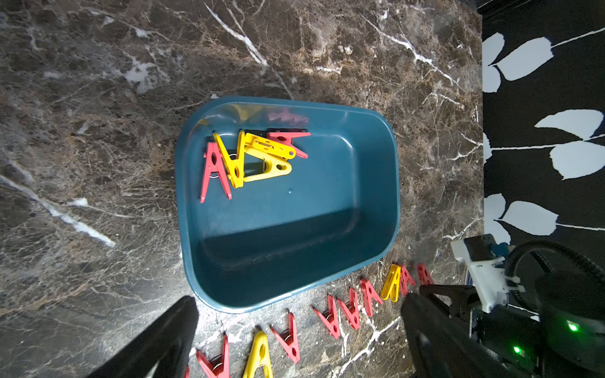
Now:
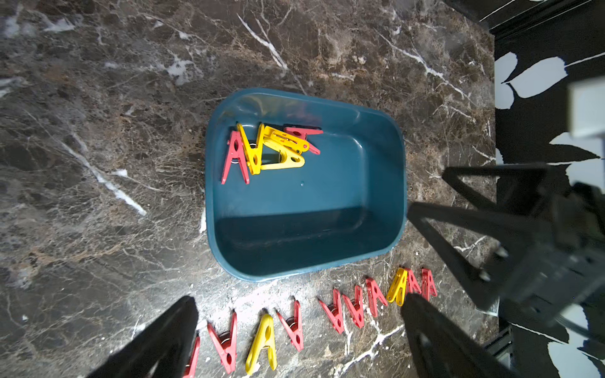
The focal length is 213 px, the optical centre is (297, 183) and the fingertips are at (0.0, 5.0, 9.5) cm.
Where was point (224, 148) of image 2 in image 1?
[201, 162]
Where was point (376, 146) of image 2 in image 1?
[366, 146]
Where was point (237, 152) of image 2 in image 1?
[215, 165]
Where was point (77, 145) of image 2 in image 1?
[20, 176]
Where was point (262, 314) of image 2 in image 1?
[255, 331]
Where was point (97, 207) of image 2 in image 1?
[54, 244]
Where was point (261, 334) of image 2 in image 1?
[255, 353]
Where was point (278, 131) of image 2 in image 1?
[260, 138]
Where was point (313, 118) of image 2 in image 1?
[298, 120]
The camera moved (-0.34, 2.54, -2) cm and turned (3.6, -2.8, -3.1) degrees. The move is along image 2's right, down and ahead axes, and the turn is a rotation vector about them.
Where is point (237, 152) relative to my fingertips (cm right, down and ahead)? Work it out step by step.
Same point in image 1: (215, 165)
Lens distortion: small
Corrected for the turn = (215, 165) rotated by (-3.6, 2.8, 3.1) degrees = (228, 175)
Parallax in y = 175 - 152 = 23 px
Pixels from centre = 175 - 183 = -8 px
Depth = (focal length · move down - pixels from centre · move ahead) / parallax = (213 · 2.54 - (-8) · (-2)) / 23 = (541.02 - 16) / 23 = 525.02 / 23 = 22.8 cm
Right of the camera ≈ -6.5 cm
Down from the camera ≈ -3.1 cm
From the fingertips = (right, down, depth) - fingertips = (-6.5, -3.1, 22.8) - (0.0, 5.0, 9.5) = (-6.5, -8.1, 13.3) cm
If I closed now, would that point be between the fingertips? no
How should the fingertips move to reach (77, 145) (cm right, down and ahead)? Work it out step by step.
Same point in image 1: (20, 176)
Lens distortion: small, but non-square pixels can throw off triangulation
Estimated depth ≈ 18.5 cm
Right of the camera ≈ -19.2 cm
Down from the camera ≈ -3.1 cm
From the fingertips = (right, down, depth) - fingertips = (-19.2, -3.1, 18.5) - (0.0, 5.0, 9.5) = (-19.2, -8.1, 9.0) cm
If I closed now, would that point be between the fingertips? no
